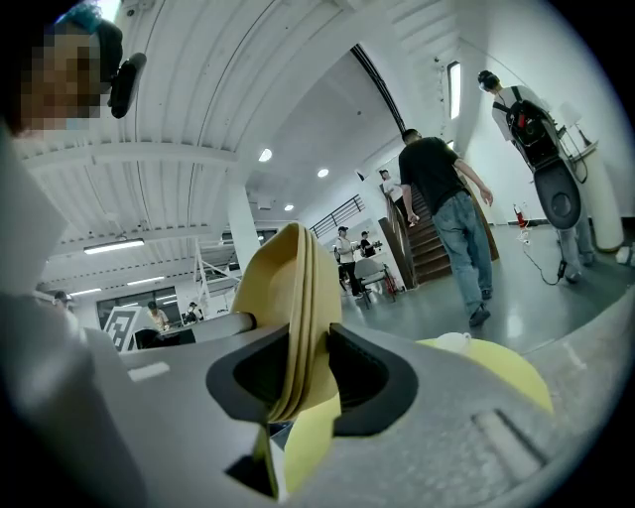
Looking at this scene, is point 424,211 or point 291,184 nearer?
point 424,211

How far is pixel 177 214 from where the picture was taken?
2.083 m

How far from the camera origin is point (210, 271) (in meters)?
1.958

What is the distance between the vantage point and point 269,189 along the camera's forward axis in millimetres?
6693

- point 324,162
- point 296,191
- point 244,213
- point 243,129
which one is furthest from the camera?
point 296,191

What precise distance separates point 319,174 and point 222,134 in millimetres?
5866

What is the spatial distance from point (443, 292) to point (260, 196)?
7554 millimetres

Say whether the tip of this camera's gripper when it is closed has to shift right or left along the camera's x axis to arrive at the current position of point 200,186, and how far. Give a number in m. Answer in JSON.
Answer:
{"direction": "left", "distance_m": 1.697}

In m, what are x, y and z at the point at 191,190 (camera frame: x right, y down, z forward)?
(-1.852, -0.922, 1.810)

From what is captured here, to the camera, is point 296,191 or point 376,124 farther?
point 296,191

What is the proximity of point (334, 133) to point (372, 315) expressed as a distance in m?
6.185

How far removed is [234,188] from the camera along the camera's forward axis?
1.849 m

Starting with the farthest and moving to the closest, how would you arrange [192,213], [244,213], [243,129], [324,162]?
[324,162]
[192,213]
[244,213]
[243,129]

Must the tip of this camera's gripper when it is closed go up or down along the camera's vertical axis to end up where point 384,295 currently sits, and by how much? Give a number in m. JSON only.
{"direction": "down", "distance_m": 0.769}

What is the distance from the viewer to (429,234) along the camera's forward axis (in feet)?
8.823

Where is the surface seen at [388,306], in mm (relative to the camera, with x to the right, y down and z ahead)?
(1118, 835, 2053)

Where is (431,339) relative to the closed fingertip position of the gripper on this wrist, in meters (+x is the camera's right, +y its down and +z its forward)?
(0.420, 0.262, 0.298)

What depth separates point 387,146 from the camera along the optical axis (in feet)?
18.503

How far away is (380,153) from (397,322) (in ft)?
24.254

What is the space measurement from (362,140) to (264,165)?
428.1cm

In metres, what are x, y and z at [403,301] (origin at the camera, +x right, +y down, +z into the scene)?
(1.296, 0.734, 1.938)

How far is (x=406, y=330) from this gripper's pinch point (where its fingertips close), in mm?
1680

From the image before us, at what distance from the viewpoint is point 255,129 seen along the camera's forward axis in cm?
131.2

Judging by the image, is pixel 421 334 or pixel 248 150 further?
pixel 248 150

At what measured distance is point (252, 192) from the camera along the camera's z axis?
6520mm

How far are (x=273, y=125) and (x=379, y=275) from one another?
2.446 metres

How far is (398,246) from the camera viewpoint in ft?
7.526
